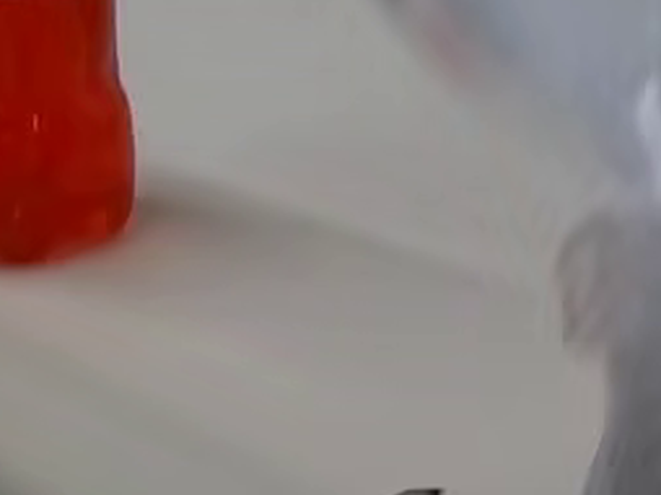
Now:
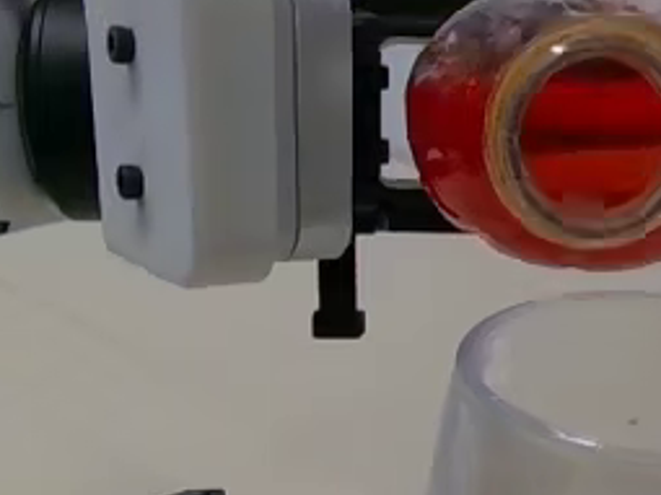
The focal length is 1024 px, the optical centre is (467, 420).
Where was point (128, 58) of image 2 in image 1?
out of view
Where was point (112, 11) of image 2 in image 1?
out of view
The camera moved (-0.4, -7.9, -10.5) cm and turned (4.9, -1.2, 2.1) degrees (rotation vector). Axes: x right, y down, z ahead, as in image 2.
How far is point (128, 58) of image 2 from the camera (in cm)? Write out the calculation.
In image 1: out of view, so can't triangulate
Estimated depth ~ 16.6 cm
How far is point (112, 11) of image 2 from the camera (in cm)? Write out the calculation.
In image 1: out of view, so can't triangulate
Estimated depth ~ 16.6 cm
